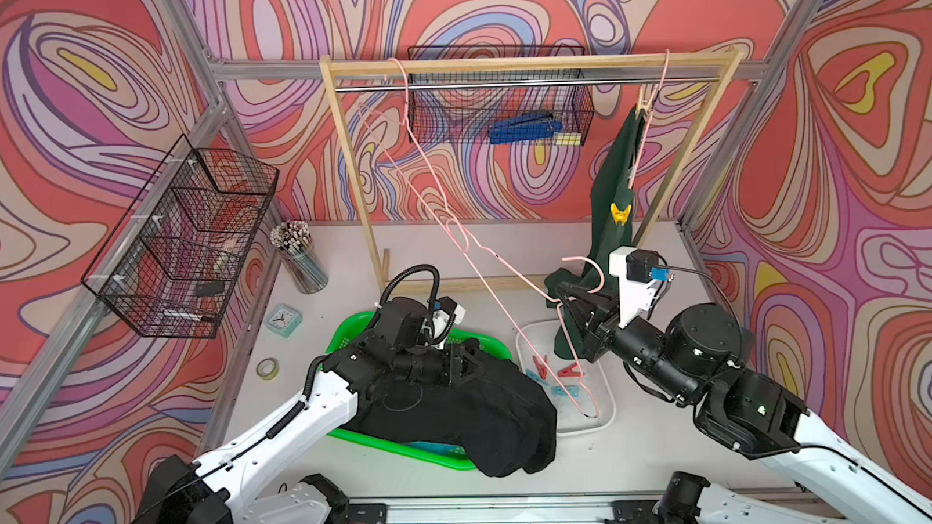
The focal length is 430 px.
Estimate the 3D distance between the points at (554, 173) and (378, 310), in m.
0.720
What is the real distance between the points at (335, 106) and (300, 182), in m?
0.576
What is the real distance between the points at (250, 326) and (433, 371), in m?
0.635
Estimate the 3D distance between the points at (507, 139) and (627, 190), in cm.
28.7
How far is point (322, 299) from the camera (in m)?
1.079
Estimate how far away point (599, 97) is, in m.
0.992
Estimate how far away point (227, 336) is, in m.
1.009
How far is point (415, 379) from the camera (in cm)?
65.6
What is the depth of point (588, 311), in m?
0.539
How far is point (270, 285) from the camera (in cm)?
110.8
